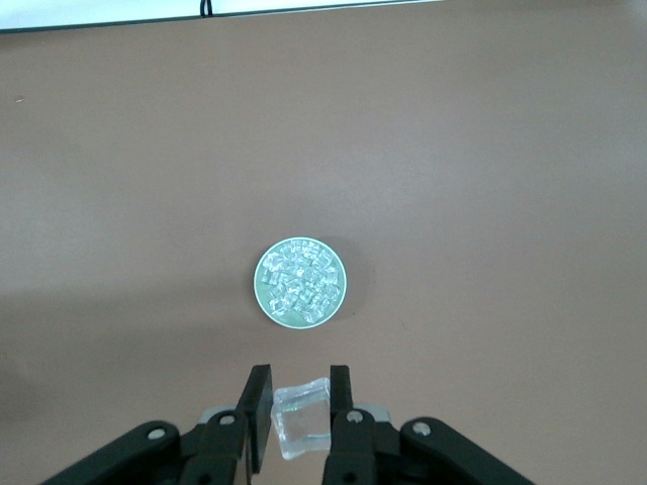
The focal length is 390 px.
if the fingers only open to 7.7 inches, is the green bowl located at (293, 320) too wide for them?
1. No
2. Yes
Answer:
1
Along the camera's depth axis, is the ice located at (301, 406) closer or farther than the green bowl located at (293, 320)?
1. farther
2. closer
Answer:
2
